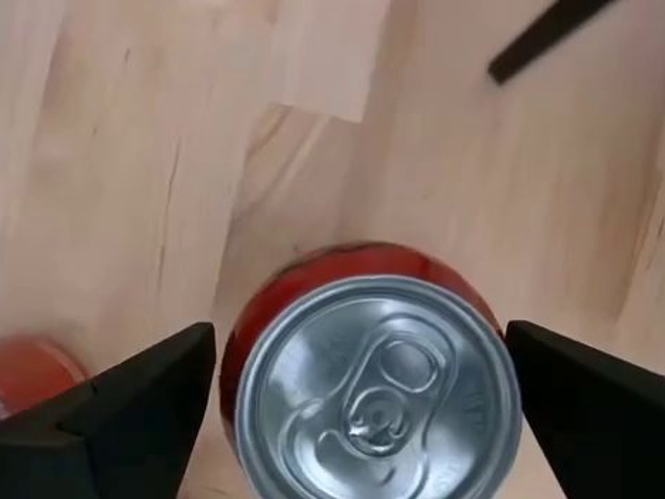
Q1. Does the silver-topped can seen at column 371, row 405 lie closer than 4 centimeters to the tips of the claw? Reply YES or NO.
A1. YES.

